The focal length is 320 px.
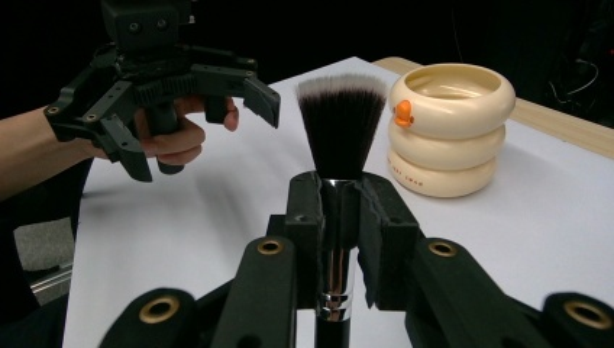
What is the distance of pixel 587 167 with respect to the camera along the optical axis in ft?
0.99

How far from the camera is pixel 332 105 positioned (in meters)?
0.08

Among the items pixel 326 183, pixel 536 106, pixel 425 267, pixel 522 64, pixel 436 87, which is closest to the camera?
pixel 425 267

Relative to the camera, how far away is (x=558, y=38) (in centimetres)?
121.1

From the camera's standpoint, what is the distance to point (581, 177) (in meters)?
0.29

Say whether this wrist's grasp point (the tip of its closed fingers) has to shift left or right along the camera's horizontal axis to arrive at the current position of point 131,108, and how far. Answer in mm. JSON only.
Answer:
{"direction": "left", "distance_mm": 129}

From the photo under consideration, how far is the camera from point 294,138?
419 millimetres

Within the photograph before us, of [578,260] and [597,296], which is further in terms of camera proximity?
[578,260]

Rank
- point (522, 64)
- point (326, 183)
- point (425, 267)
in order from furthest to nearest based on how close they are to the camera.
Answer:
point (522, 64)
point (326, 183)
point (425, 267)

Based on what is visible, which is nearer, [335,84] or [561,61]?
[335,84]

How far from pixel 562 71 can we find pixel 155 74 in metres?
1.68

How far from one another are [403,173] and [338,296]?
232 millimetres

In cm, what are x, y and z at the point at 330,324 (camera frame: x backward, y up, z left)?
(-8.6, -4.1, -0.7)

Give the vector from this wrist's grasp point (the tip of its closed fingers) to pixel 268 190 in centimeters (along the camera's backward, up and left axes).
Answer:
(-23.1, -1.2, 5.0)

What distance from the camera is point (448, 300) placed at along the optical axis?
0.171 ft

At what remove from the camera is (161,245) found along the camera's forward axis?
0.30 meters

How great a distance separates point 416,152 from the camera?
0.900 ft

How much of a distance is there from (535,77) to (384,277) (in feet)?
5.22

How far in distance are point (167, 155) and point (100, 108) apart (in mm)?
93

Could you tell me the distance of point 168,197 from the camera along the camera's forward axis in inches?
14.08

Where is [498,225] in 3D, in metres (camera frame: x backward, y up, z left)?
(-0.265, -0.044, -0.163)

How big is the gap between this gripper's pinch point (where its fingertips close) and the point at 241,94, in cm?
15.6

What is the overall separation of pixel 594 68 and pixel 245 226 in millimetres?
1690

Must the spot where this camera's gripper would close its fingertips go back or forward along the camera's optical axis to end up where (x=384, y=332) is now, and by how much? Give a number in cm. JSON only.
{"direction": "forward", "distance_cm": 9.8}

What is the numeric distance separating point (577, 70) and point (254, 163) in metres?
1.60

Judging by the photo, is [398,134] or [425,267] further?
[398,134]

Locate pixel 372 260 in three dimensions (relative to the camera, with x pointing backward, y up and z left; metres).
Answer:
(-0.075, -0.021, -0.016)
